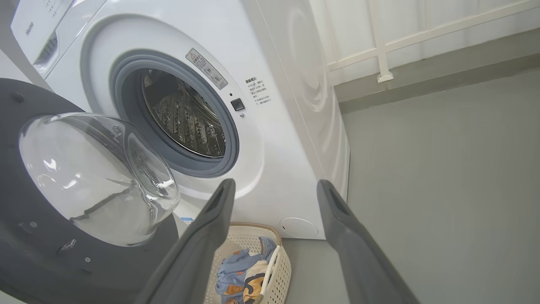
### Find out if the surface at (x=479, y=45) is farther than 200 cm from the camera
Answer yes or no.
No

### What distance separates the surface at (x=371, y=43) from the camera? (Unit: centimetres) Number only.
104.9

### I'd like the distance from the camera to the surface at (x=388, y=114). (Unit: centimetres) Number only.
97.4

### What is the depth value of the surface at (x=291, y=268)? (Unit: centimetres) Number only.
60.5

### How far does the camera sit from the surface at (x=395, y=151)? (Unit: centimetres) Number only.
77.5

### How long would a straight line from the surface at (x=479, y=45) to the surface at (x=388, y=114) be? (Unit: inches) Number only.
22.7

